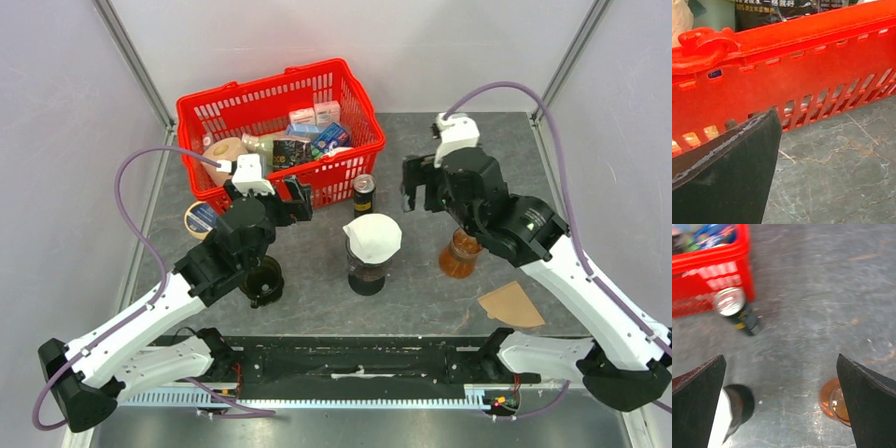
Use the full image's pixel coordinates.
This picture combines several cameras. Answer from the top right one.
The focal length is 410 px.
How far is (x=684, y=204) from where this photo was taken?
0.309 ft

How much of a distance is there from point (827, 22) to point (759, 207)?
119mm

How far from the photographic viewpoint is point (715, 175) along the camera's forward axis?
10.7 centimetres

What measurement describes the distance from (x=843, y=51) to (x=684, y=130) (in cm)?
12.6

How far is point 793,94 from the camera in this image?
1.080 ft

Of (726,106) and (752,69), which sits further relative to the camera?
(726,106)

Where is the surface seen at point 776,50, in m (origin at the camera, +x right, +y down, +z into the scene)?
(-0.004, -0.032, 0.220)

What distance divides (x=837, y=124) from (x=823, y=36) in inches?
9.37

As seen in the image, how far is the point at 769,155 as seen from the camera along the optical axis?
14.6 cm

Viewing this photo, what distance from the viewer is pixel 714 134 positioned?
35.7 centimetres

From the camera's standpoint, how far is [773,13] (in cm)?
33.1

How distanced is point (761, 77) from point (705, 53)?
7.4 centimetres

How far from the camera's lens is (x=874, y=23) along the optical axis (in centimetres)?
22.7

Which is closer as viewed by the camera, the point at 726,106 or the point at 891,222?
the point at 726,106

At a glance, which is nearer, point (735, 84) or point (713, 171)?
point (713, 171)

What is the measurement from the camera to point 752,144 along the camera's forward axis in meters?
0.129

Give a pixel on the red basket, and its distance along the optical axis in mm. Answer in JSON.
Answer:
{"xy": [874, 45], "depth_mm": 290}

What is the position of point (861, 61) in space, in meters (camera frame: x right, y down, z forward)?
(0.058, -0.038, 0.310)
